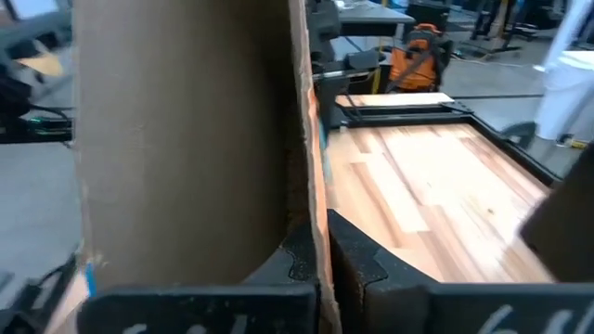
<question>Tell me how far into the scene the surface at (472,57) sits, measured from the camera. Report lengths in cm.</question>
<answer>Approximately 384 cm.</answer>
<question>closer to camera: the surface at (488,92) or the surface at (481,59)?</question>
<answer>The surface at (488,92).</answer>
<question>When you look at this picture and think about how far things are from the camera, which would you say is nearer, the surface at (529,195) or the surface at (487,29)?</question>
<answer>The surface at (529,195).</answer>
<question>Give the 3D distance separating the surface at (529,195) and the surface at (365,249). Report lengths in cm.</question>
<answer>Approximately 57 cm.</answer>
